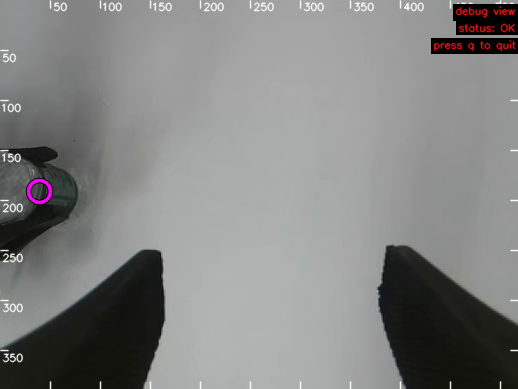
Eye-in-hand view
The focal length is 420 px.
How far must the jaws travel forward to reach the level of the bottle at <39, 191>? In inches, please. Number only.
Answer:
8.7
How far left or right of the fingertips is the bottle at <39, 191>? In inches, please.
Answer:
left 7.4
